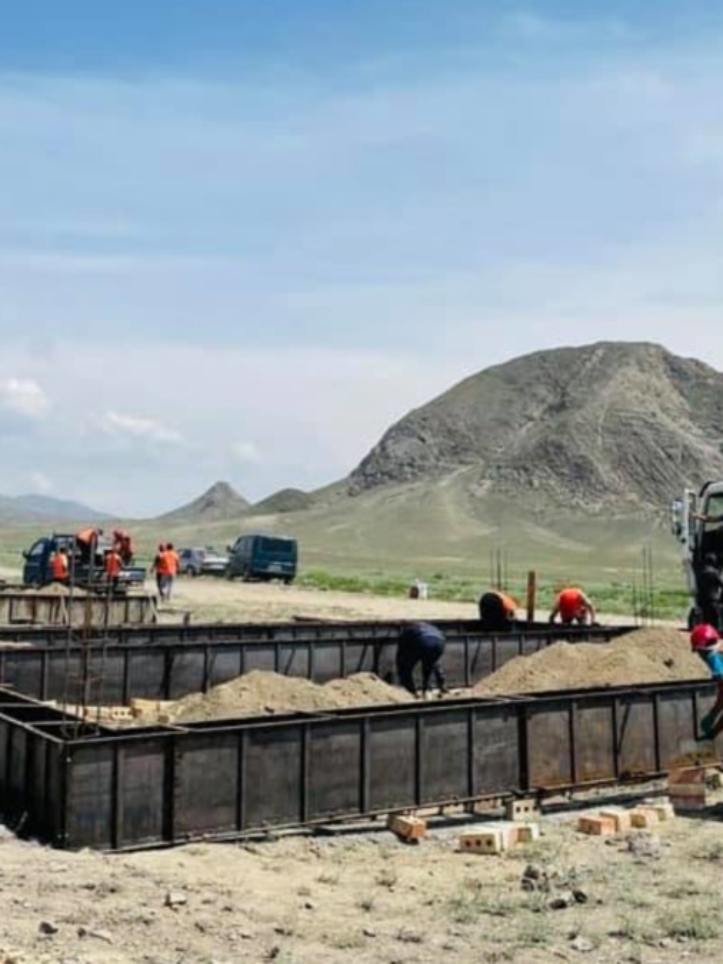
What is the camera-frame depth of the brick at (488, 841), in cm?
975.8
